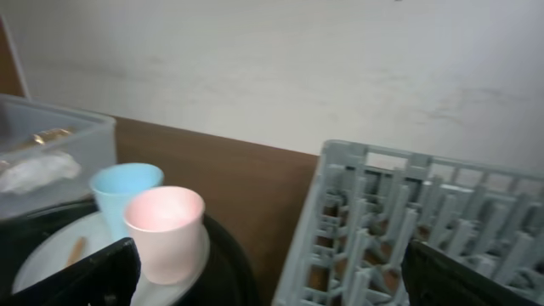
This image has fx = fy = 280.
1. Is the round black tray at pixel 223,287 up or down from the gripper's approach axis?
Down.
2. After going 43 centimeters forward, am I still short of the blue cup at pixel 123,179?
No.
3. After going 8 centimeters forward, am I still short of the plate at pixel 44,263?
Yes.
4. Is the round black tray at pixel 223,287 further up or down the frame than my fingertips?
Down.
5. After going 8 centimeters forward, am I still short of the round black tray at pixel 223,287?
Yes.
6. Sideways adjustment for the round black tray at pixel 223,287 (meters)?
Left 0.051 meters.
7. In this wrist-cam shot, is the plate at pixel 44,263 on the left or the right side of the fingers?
Left.
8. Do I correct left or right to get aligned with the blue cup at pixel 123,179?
Left.
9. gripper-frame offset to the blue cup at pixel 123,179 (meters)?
Left 0.189 meters, down 0.108 meters, forward 0.233 meters.
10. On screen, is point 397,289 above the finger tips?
No.
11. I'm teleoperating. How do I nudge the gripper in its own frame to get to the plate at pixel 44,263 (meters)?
Left 0.249 meters, down 0.166 meters, forward 0.149 meters.
